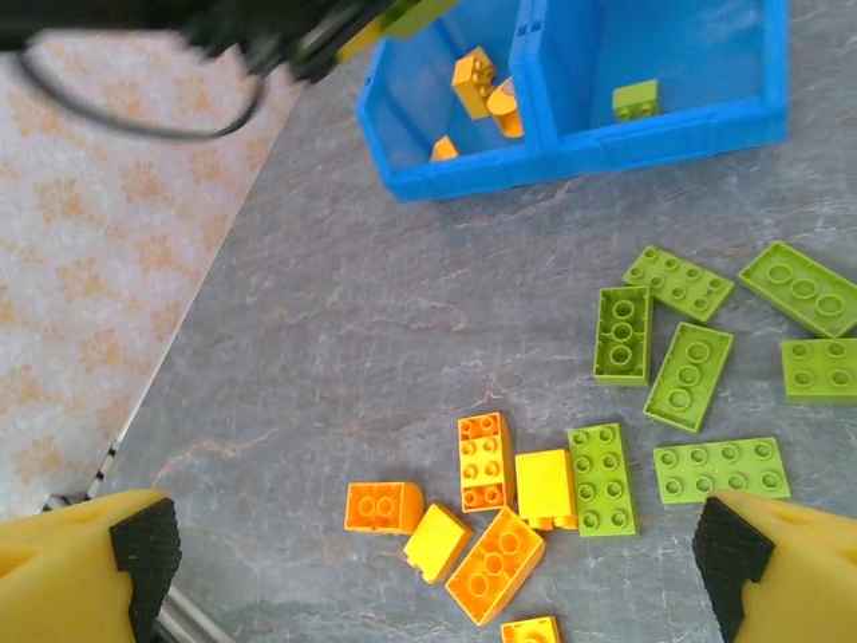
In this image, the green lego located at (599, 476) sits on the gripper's right.
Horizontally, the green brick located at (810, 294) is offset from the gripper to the right.
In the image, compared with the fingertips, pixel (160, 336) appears higher.
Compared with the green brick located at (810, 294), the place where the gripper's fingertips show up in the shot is lower.
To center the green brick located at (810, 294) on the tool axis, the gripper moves 21.9 centimeters to the right and 4.7 centimeters down.
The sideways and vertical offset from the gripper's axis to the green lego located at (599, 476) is 9.8 centimeters to the right and 14.9 centimeters down.
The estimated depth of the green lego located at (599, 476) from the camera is 31.1 centimeters.
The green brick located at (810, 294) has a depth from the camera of 30.2 centimeters.
